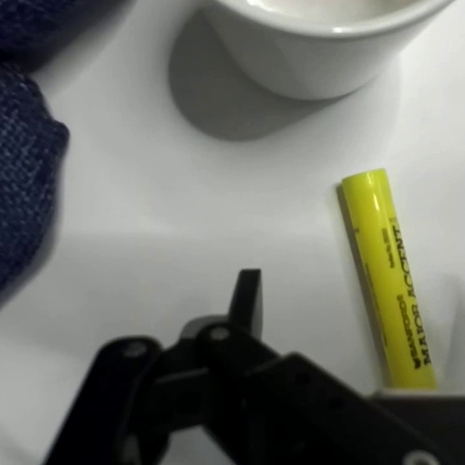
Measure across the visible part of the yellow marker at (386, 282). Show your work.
True span: about 1.7 cm
Endpoints: (369, 287), (411, 277)
Apparent span = sqrt((411 - 369)^2 + (287 - 277)^2) = 43 px
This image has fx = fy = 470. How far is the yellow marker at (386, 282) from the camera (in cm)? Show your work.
Depth = focal length * true span / apparent span = 470 * 1.7 / 43 = 18.6 cm
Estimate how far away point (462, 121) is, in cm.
20.2
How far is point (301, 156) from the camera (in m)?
0.199
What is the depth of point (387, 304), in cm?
18.4
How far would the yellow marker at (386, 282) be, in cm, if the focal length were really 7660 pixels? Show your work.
Depth = focal length * true span / apparent span = 7660 * 1.7 / 43 = 302.8 cm
